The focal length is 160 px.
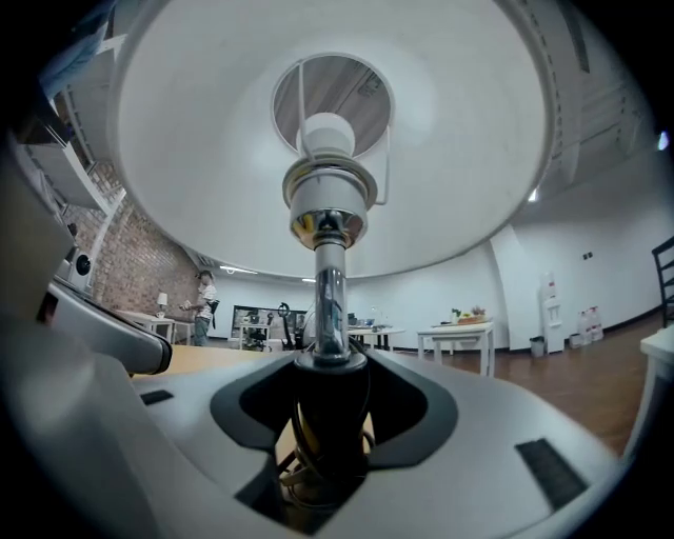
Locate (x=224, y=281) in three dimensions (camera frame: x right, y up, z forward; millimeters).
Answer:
(-3265, -358, 4106)

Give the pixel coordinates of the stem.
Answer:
(329,296)

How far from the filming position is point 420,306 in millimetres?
3487

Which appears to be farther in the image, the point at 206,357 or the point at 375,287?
the point at 375,287

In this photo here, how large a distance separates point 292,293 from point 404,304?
327.5 cm

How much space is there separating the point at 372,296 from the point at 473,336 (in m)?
3.718

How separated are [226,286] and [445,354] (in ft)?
19.087

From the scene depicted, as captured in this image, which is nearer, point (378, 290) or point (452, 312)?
point (452, 312)

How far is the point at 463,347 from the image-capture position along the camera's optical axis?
2512 millimetres

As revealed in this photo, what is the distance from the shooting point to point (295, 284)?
4856mm

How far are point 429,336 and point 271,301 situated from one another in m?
4.216

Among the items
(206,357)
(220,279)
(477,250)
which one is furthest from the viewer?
(220,279)

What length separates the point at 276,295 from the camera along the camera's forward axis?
460.0 cm

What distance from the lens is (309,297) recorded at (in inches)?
196.04

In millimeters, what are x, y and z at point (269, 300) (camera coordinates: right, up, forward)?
(-2007, -934, 4506)

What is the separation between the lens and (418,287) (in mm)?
3607

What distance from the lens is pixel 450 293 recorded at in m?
2.958

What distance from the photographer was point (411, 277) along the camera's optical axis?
3.825 m
